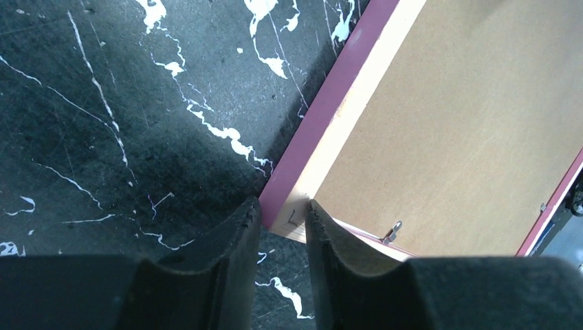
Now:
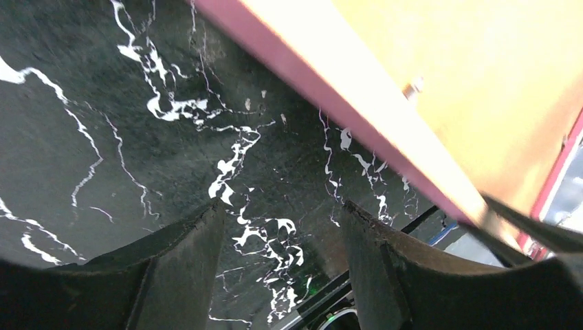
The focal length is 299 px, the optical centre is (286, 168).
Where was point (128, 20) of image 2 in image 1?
out of view
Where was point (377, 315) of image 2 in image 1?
on the gripper
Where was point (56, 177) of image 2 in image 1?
out of view
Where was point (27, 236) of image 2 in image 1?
out of view
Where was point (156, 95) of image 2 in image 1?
out of view
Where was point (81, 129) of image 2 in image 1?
out of view
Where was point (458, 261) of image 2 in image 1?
on the gripper
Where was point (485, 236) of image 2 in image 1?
moved
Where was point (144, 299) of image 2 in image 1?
on the gripper
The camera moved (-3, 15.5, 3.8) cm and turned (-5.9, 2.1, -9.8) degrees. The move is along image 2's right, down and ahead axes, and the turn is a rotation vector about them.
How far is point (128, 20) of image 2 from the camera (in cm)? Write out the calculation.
In image 1: out of view, so can't triangulate
Depth by eye ≈ 13.1 cm
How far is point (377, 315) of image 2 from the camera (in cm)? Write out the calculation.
In image 1: it moves with the camera, so can't triangulate
Depth by eye ≈ 8.8 cm
